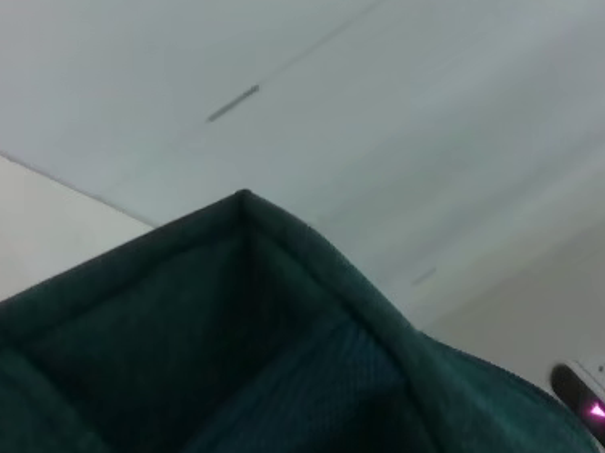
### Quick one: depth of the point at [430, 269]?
Roughly 130.5 cm.

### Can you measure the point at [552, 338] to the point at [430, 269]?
Roughly 38.2 cm.

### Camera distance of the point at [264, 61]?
Roughly 64.8 cm.

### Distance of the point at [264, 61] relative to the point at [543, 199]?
Roughly 71.2 cm.

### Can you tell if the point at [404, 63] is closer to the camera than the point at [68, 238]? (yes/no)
No.

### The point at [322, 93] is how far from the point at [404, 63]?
Roughly 7.0 cm.

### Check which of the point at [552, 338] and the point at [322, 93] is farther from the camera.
The point at [552, 338].

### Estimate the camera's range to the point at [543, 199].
Roughly 127.1 cm.

